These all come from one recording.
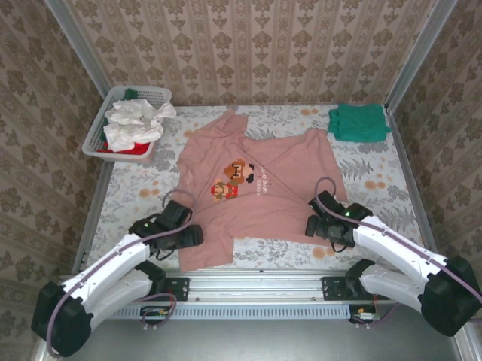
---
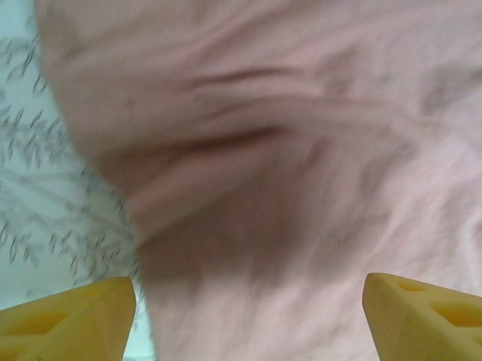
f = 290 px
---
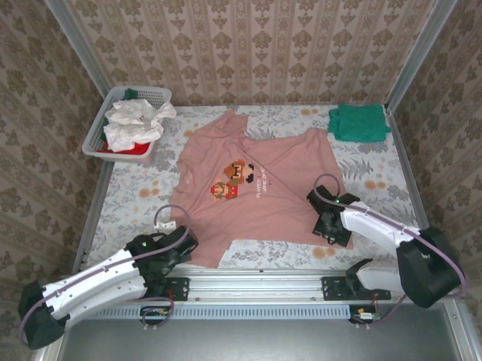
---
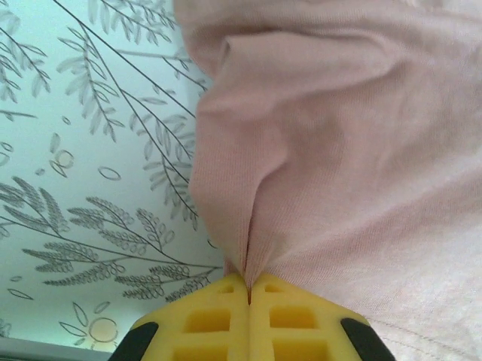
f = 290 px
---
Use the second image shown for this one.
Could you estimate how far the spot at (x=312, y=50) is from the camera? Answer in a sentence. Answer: The spot at (x=312, y=50) has a depth from the camera of 11.1 centimetres.
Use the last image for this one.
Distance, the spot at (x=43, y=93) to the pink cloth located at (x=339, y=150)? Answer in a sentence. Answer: The direct distance between the spot at (x=43, y=93) and the pink cloth located at (x=339, y=150) works out to 11.0 centimetres.
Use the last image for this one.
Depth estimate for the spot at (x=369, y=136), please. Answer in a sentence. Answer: The estimated depth of the spot at (x=369, y=136) from the camera is 11.6 centimetres.
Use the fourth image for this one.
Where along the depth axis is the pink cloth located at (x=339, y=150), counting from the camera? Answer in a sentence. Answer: The estimated depth of the pink cloth located at (x=339, y=150) from the camera is 11.3 centimetres.
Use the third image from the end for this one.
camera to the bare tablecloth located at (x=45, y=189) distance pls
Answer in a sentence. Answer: The z-distance from the camera to the bare tablecloth located at (x=45, y=189) is 10.4 centimetres.
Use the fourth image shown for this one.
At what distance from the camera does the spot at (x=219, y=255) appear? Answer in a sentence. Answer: The spot at (x=219, y=255) is at a depth of 11.4 centimetres.
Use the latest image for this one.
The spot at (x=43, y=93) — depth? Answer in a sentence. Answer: Along the camera's viewing axis, the spot at (x=43, y=93) is 10.3 centimetres out.
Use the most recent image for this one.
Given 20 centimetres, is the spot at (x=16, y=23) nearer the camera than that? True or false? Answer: True.
